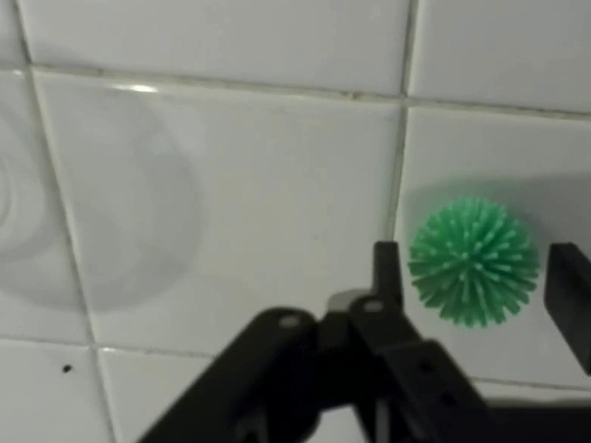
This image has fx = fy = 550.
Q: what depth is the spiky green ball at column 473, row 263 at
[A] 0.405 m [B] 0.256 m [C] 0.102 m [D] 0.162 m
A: [D] 0.162 m
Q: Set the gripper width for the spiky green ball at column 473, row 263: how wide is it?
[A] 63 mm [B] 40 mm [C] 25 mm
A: [B] 40 mm
